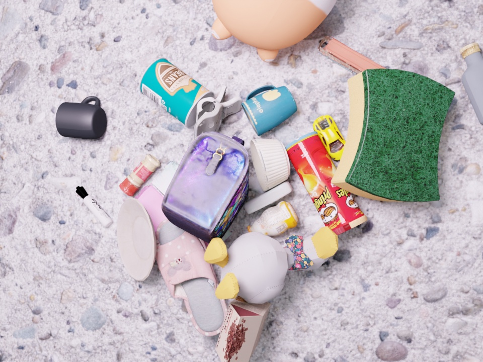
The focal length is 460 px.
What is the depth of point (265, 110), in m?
0.984
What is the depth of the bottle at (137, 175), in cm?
109.7
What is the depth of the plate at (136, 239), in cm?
104.9
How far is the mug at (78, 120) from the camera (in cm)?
112.8
